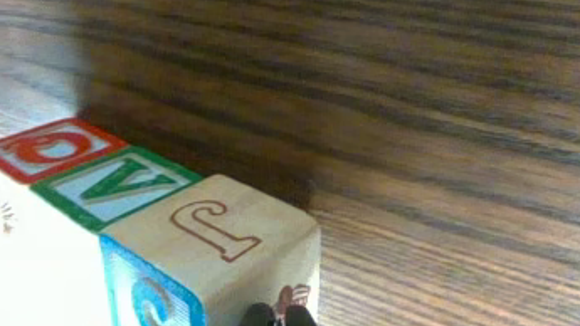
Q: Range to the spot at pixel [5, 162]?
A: 12.9 cm, roughly.
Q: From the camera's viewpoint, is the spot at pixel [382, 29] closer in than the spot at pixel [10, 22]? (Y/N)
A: Y
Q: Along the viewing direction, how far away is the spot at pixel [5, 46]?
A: Its depth is about 16.3 cm.
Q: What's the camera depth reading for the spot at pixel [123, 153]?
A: The spot at pixel [123, 153] sits about 13.6 cm away.
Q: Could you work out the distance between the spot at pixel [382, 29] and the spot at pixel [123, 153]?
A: I get 7.3 cm.
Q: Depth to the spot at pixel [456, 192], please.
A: That's 10.4 cm.
